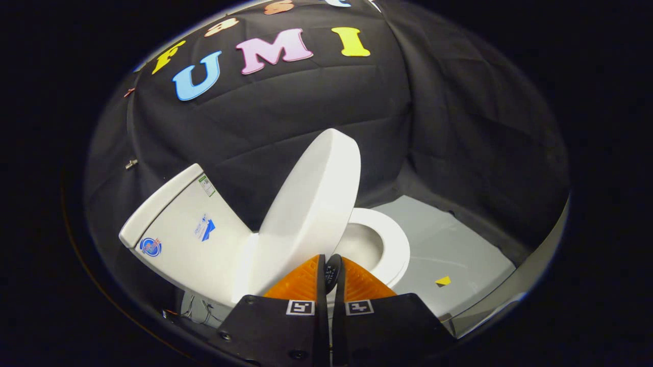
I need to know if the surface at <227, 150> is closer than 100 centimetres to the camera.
Yes
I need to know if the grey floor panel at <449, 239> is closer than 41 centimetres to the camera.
No
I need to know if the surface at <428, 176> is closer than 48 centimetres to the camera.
No
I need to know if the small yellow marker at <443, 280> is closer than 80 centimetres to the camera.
Yes
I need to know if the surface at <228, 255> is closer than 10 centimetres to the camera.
No
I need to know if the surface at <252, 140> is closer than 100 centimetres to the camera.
Yes
